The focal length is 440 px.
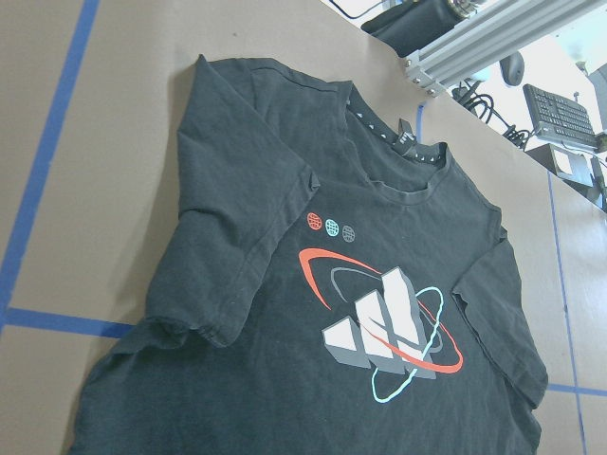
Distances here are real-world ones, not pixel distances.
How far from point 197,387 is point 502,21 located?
1.625ft

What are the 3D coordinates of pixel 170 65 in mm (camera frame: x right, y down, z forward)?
(-112, -137, 368)

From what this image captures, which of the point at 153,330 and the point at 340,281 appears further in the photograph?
the point at 340,281

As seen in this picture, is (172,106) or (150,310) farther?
(172,106)

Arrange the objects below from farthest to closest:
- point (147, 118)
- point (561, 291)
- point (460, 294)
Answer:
point (561, 291), point (460, 294), point (147, 118)

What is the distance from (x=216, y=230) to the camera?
32.6 centimetres

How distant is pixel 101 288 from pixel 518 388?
0.523 m

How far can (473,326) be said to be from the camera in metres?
0.551

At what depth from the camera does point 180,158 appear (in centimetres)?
34.3

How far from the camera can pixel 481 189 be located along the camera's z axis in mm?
659

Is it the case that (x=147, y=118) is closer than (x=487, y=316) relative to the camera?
Yes

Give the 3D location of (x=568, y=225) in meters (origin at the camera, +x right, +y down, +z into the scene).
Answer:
(0.509, -0.010, 0.848)

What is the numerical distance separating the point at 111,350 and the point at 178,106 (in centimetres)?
19.9

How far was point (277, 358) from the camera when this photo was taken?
0.363m

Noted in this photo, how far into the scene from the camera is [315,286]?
16.02 inches

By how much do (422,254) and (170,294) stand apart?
329 mm

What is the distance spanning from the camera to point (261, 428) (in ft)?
1.107

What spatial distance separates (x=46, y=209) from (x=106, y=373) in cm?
11.1

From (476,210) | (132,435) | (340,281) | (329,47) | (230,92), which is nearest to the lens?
(132,435)

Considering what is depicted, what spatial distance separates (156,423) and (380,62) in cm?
48.3

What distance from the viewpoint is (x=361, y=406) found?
1.347ft

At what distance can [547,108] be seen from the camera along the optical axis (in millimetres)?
1146

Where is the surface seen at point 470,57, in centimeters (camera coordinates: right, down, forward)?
(20.6, -21.4, 54.4)
